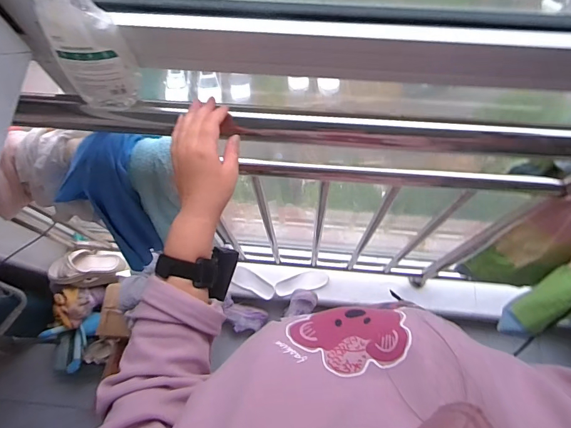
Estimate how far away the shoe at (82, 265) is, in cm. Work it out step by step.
Opposite edges: (50, 265), (126, 270)
Actual size parallel to the image plane ≈ 28.5 cm
Size in the image = sqrt((126 - 50)^2 + (270 - 265)^2) = 76 px
Focal length ≈ 390 px
Depth = focal length * actual size / size in the image = 390 * 28.5 / 76 = 146.2 cm
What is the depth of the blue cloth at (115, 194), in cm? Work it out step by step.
Opposite edges: (132, 134), (132, 270)
Actual size parallel to the image plane ≈ 26.3 cm
Size in the image = 270 - 134 = 136 px
Depth = focal length * actual size / size in the image = 390 * 26.3 / 136 = 75.4 cm
